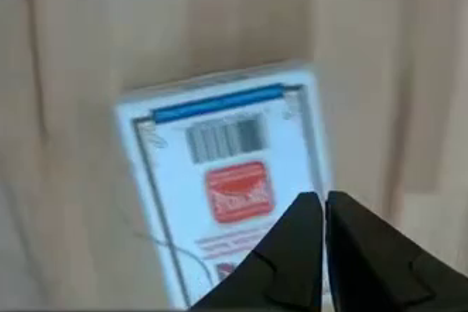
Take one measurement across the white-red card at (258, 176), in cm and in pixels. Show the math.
Physical size: about 7.4 cm
Endpoints: (142, 204), (326, 161)
Size in the image = sqrt((326 - 142)^2 + (204 - 161)^2) = 189 px
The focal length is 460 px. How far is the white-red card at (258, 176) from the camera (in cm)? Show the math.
Depth = focal length * physical size / size in the image = 460 * 7.4 / 189 = 18.0 cm
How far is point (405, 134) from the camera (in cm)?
20.8
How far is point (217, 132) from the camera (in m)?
0.170
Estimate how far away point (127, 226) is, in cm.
19.4
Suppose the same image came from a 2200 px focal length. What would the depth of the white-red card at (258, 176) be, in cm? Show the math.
Depth = focal length * physical size / size in the image = 2200 * 7.4 / 189 = 86.1 cm
